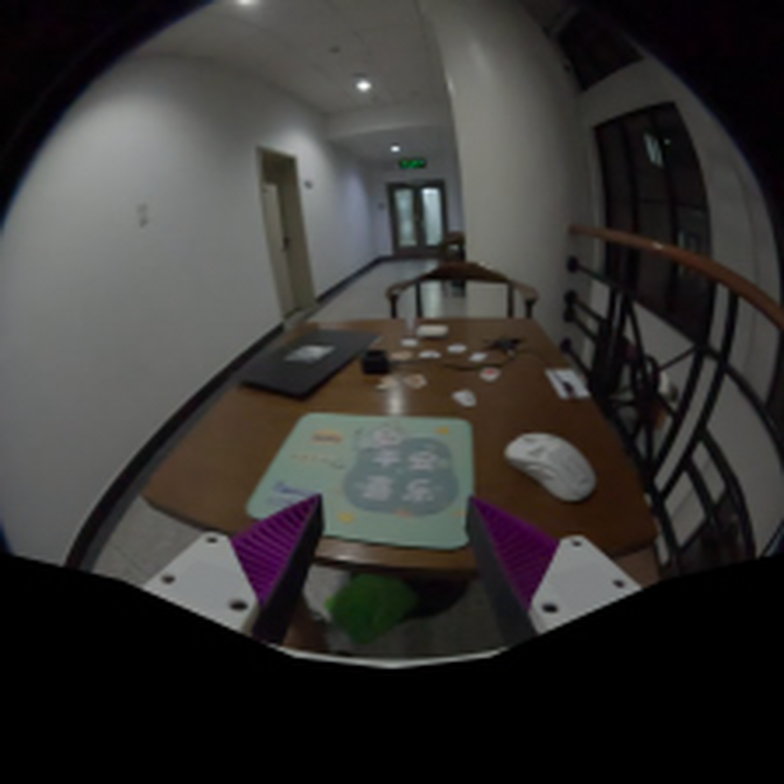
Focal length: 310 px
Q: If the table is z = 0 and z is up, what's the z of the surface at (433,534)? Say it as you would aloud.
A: zero centimetres
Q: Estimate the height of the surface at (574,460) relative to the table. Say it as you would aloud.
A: three centimetres
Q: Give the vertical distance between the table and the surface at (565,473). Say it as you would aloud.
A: three centimetres
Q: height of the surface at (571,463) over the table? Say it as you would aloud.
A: three centimetres
